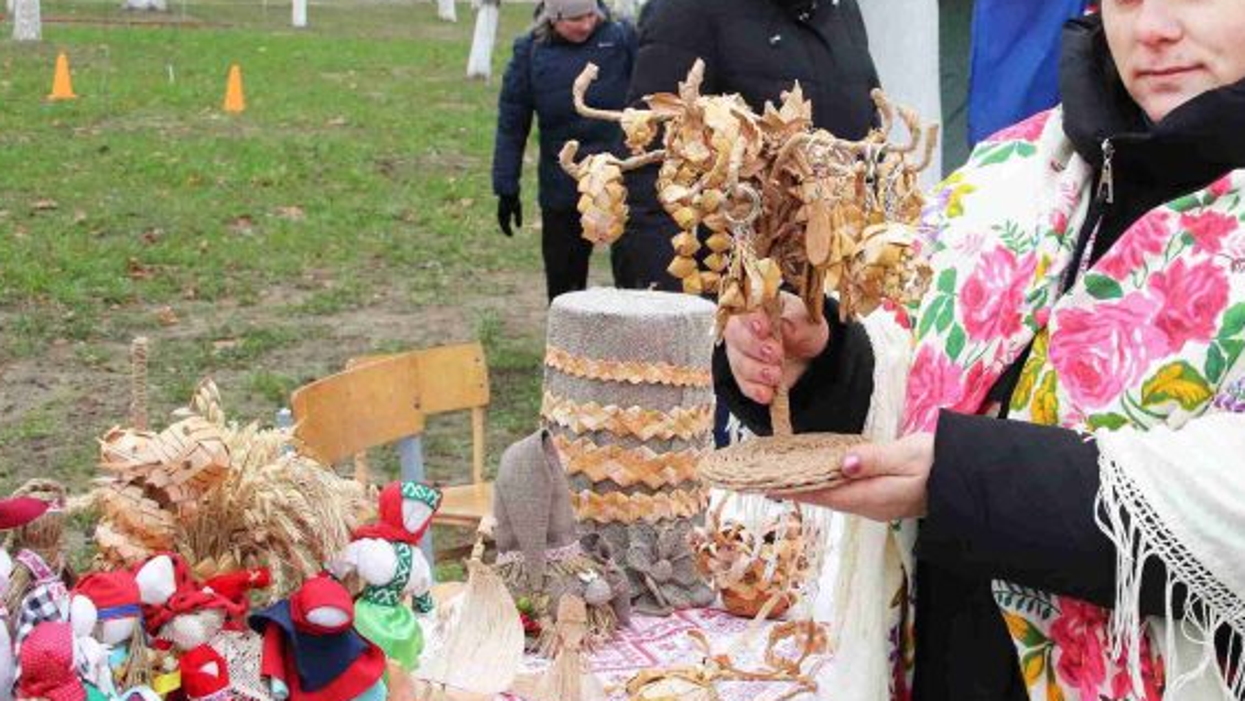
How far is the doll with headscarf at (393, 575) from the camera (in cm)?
238.5
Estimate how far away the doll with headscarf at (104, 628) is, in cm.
201.6
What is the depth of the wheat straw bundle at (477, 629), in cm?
241.2
